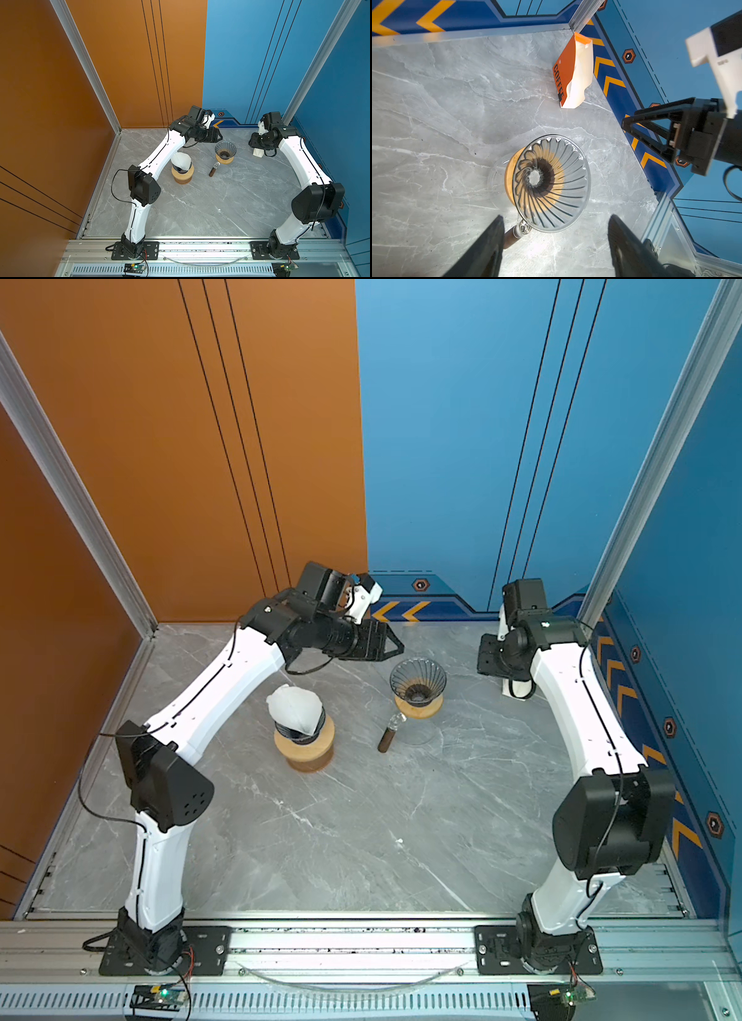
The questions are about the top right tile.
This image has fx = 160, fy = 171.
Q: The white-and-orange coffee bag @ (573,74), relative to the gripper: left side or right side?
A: right
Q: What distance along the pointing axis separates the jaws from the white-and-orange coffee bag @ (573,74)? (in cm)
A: 34.7 centimetres
